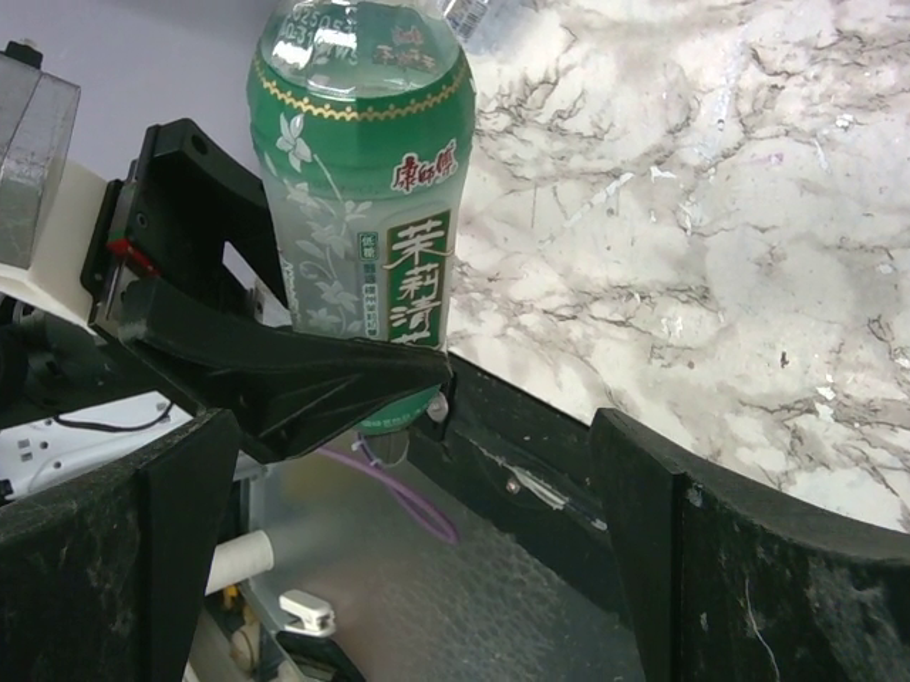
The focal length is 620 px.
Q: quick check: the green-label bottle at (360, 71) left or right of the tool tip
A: Left, I think.
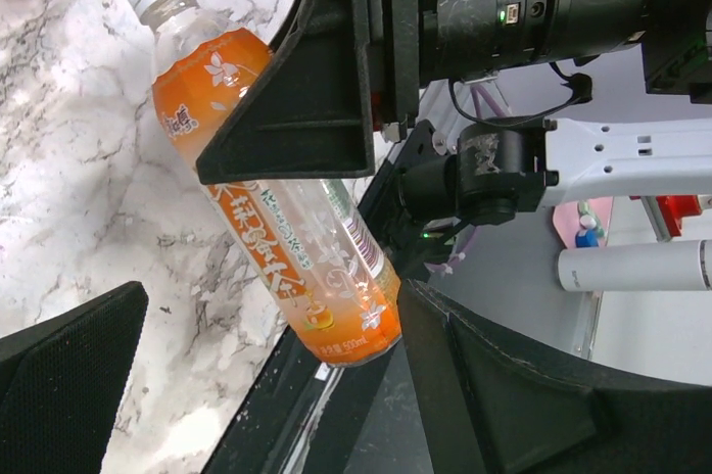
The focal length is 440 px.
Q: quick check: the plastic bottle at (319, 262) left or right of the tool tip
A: Right, I think.
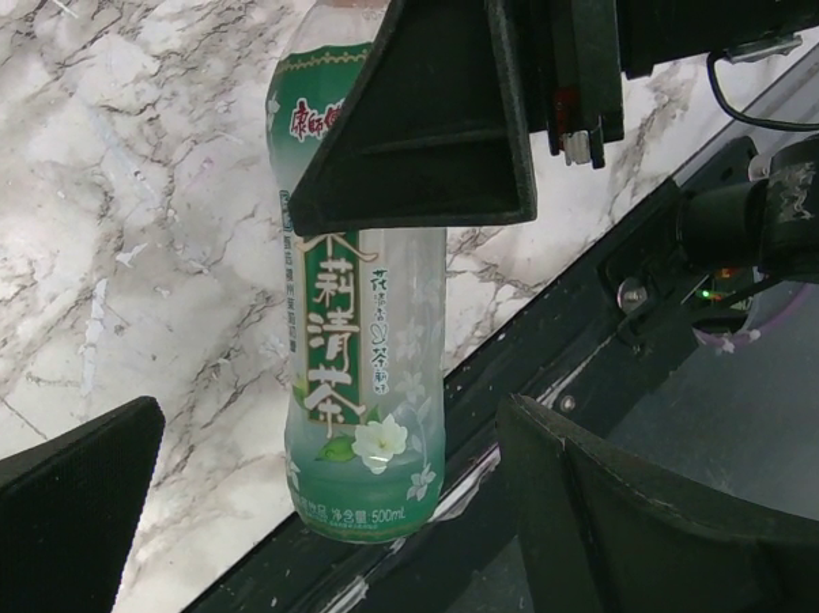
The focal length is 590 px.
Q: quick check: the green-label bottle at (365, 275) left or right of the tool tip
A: Right, I think.
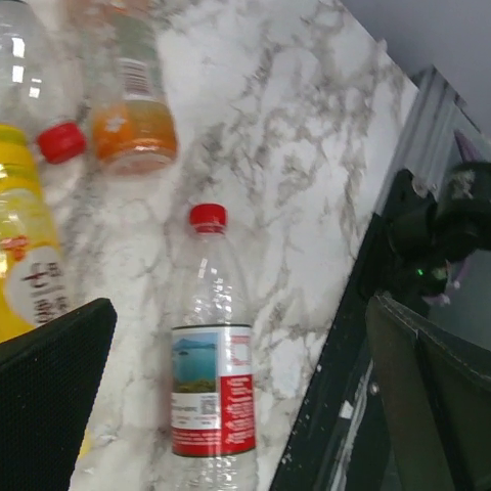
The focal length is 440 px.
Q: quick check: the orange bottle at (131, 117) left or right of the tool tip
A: Left, I think.
